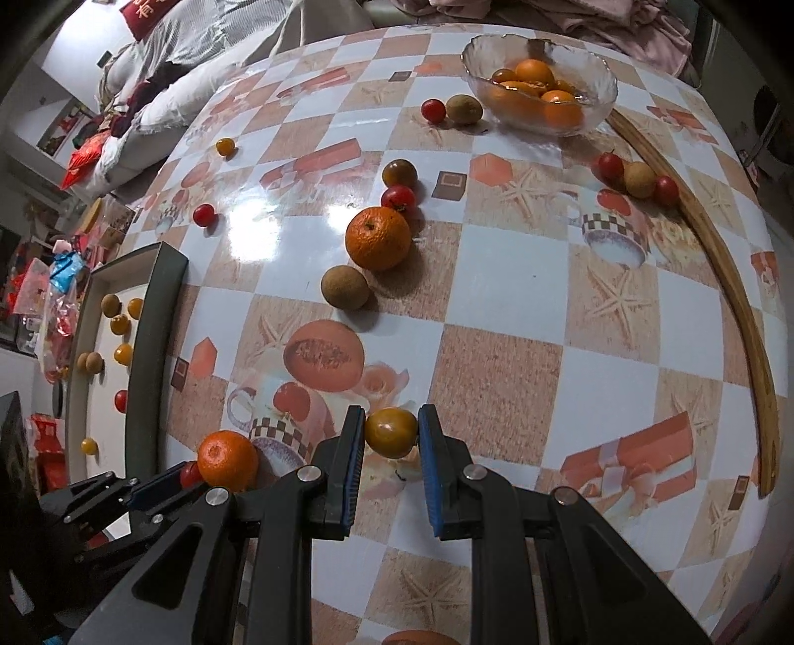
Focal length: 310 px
Query: If the gripper traveled in a straight line from the camera to each object, which trip would be longer, the olive-yellow cherry tomato @ (391, 433) or the red tomato @ (398, 197)?
Result: the red tomato
Query: If the red tomato @ (398, 197) and the olive-yellow cherry tomato @ (391, 433) swapped places, would the red tomato @ (398, 197) look smaller to the camera afterward?
Result: no
